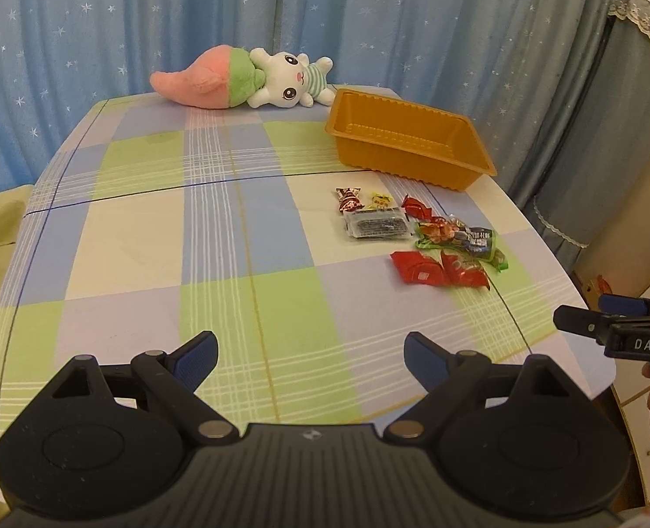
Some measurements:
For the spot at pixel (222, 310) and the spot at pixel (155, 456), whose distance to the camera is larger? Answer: The spot at pixel (222, 310)
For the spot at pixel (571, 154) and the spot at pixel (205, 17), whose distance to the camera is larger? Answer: The spot at pixel (571, 154)
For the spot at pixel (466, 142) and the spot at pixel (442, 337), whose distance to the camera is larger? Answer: The spot at pixel (466, 142)
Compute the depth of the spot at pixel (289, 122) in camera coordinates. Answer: Approx. 58.3 cm
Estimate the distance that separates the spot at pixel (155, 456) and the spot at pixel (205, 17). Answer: Approx. 94.2 cm
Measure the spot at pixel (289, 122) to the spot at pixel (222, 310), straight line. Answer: Approx. 41.7 cm
